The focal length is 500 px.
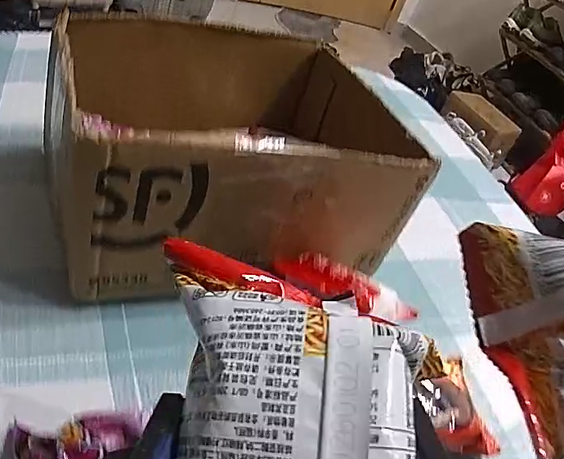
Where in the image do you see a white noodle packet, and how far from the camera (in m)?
[295,436], 0.092 m

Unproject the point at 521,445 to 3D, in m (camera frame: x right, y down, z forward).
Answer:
(0.176, 0.155, 0.313)

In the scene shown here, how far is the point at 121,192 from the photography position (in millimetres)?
237

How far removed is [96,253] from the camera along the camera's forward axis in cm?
25.4

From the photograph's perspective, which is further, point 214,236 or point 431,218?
point 431,218

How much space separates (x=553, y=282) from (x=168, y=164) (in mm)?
181

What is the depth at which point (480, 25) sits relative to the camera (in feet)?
8.255

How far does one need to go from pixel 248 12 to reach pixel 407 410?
8.223 ft

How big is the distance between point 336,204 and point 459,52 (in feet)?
9.043

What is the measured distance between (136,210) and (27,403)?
11.4 centimetres

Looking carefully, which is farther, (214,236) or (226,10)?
(226,10)

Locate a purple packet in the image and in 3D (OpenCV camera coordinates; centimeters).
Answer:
(74, 444), at (-8.3, 8.3, 17.4)

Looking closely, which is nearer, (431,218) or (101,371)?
(101,371)

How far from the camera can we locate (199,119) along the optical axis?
0.385 meters

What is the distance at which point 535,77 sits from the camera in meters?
1.964

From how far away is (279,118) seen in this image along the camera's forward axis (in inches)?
16.31

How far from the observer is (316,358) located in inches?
4.04

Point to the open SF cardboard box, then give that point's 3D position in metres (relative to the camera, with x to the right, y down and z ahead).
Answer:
(221, 174), at (-0.030, -0.028, 0.253)

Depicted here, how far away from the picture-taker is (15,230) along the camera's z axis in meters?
0.300

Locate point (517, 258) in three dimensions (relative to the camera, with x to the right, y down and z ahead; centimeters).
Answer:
(9.8, 1.0, 19.4)
